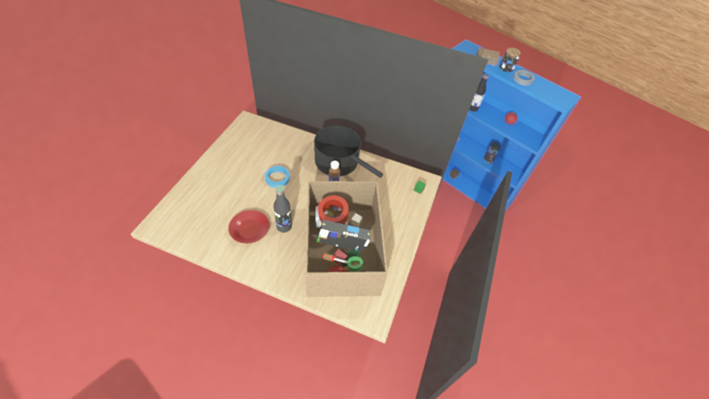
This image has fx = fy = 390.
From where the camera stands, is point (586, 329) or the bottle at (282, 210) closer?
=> The bottle at (282, 210) is closer to the camera.
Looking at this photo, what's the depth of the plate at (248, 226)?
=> Approximately 4.9ft.
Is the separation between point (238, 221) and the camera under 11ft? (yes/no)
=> yes
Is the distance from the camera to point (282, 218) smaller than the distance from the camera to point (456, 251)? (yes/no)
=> yes
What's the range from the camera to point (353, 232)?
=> 4.3ft, roughly.
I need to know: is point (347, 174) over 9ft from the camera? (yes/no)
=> no
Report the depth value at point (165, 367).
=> Point (165, 367) sits about 6.1ft away.
